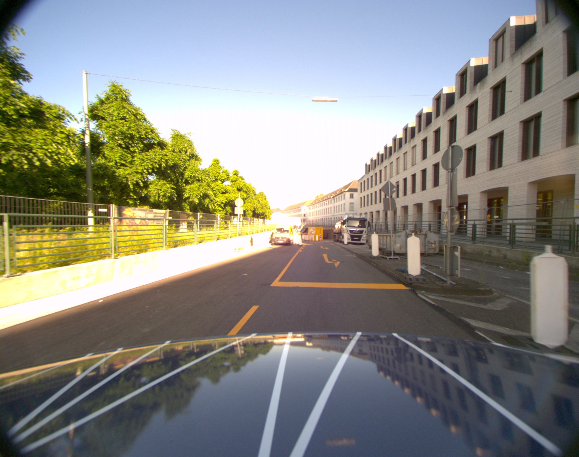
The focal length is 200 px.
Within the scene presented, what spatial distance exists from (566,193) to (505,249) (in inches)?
325

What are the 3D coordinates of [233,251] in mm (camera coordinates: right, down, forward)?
(-3892, 1431, 13873)

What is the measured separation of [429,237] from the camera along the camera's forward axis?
11.5 meters

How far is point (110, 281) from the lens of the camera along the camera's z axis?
5.68m

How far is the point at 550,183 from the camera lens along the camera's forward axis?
12.7 metres

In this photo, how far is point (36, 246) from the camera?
5.09 metres

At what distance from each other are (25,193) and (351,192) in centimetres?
6371

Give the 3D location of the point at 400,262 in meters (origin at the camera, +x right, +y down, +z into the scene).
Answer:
(4.92, 1.44, 9.10)

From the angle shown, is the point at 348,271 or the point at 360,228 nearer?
the point at 348,271

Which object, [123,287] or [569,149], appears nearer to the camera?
[123,287]

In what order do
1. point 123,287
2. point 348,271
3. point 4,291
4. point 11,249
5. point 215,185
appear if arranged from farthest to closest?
point 215,185 → point 348,271 → point 123,287 → point 11,249 → point 4,291

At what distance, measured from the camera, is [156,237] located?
347 inches

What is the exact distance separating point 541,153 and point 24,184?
32.0 metres

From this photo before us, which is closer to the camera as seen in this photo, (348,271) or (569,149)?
(348,271)

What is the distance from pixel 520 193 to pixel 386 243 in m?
9.13

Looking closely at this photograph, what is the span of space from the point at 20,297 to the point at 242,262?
7.34 m

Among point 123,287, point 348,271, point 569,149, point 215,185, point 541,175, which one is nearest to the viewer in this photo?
point 123,287

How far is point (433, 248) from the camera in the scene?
37.5 feet

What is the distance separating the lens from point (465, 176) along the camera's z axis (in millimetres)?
18012

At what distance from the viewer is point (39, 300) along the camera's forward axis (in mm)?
4254

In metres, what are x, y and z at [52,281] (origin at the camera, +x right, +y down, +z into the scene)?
(-5.22, 1.12, 4.45)

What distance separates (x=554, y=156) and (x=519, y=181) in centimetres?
217

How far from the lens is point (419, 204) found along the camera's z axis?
27009 mm
